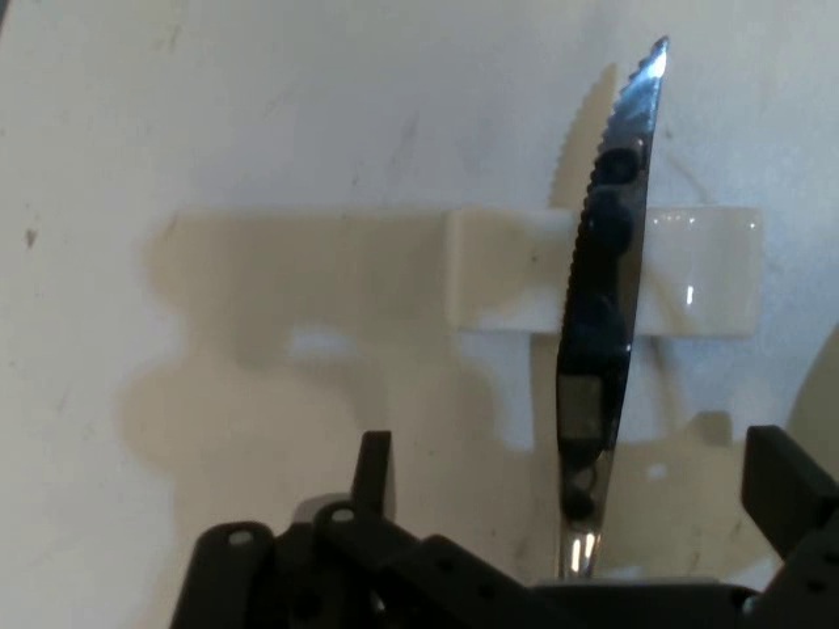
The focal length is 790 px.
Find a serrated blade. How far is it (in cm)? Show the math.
Position in the image: (604, 282)
Edge pixels: (567, 301), (634, 310)
Apparent size = sqrt((634 - 567)**2 + (310 - 301)**2) = 68 px
Actual size ~ 1.6 cm
Depth = focal length * actual size / apparent size = 790 * 1.6 / 68 = 18.6 cm
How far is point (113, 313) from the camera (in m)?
0.217
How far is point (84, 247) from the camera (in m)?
0.216
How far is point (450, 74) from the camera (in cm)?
20.5
